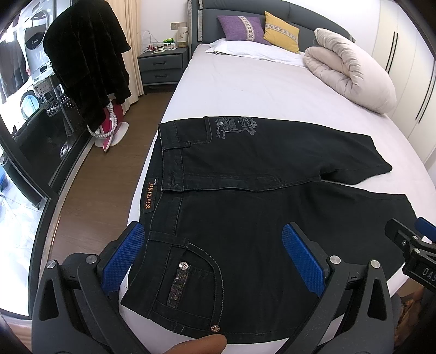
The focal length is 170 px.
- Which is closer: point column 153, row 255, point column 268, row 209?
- Point column 153, row 255
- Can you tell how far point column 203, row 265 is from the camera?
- Approximately 8 in
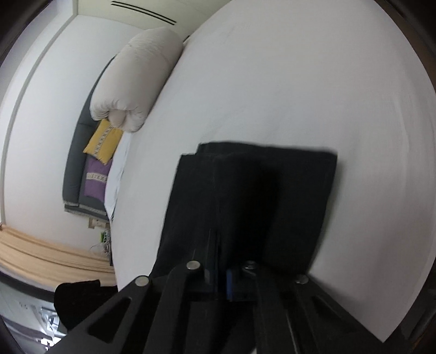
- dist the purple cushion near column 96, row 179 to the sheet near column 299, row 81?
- Approximately 60 in
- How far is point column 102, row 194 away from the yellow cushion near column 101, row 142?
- Approximately 18 in
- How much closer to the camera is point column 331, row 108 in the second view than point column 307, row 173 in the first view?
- 8 in
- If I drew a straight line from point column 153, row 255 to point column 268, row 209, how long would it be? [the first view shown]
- Approximately 7 in
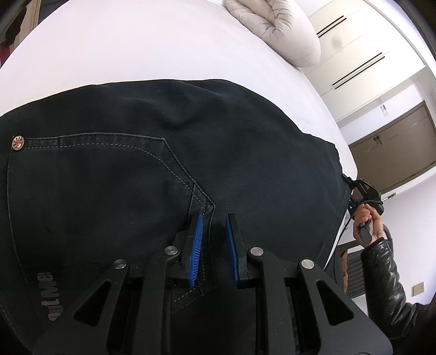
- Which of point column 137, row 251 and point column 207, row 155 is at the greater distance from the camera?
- Point column 207, row 155
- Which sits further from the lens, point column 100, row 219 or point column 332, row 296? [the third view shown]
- Point column 100, row 219
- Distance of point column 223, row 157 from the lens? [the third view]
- Approximately 6 in
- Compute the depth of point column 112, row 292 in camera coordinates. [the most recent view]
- Approximately 2 in
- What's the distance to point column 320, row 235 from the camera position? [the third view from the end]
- Approximately 9 in
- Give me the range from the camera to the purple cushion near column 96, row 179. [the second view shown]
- Approximately 46 in
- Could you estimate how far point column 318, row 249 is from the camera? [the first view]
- Approximately 3 in
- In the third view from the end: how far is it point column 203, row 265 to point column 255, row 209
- Approximately 4 in
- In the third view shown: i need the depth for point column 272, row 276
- Approximately 2 in
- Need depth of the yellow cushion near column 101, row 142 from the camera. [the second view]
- Approximately 45 in
